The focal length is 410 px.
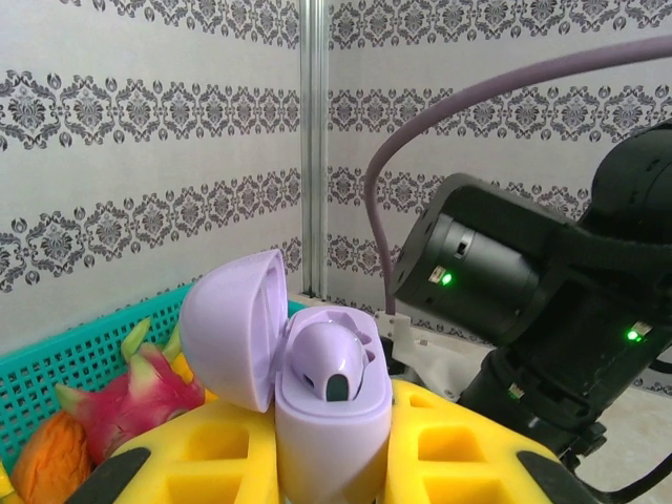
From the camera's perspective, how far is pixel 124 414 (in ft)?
1.154

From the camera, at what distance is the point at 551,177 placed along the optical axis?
591mm

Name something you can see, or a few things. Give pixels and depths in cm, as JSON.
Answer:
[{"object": "open lilac case", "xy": [328, 421], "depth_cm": 6.2}, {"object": "pale lilac plastic charging case", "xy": [316, 399], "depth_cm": 6.5}]

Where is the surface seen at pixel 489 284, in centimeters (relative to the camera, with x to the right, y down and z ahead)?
(7.0, 1.2, 17.9)

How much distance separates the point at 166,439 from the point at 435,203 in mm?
163

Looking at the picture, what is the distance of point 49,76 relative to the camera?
404mm

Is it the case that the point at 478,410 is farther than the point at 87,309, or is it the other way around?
the point at 87,309

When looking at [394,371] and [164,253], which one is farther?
[164,253]

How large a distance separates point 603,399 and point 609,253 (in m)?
0.073

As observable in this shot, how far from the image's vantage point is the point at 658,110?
20.00 inches

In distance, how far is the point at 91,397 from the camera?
0.368 meters

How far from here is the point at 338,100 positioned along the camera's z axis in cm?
73.4

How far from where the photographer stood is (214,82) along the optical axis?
0.576 metres

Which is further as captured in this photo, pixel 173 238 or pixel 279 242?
pixel 279 242

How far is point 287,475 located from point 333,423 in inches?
0.63

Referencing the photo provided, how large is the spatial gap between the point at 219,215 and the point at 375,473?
0.595m

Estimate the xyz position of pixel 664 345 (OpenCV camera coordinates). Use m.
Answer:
(0.146, 0.039, 0.178)

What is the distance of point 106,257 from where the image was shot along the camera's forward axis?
48.8 centimetres
